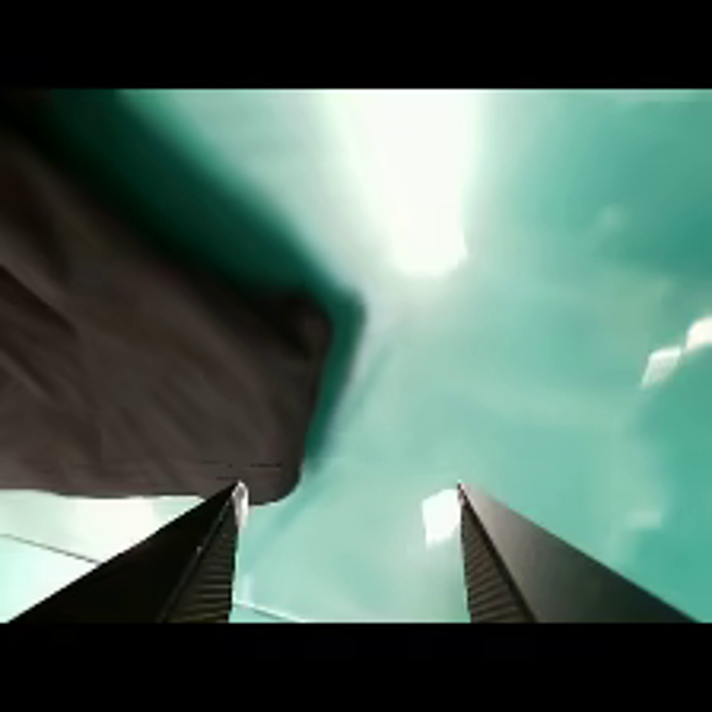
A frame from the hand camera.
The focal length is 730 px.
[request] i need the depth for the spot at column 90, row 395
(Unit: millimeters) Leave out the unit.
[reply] 319
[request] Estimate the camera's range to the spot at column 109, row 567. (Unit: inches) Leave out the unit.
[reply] 4.8
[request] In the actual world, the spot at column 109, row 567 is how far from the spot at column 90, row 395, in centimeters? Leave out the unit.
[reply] 20.7
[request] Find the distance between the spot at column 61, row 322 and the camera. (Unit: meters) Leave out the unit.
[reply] 0.299
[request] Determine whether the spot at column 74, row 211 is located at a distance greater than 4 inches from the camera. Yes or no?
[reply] yes
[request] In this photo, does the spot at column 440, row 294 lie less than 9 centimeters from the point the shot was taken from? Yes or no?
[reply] no
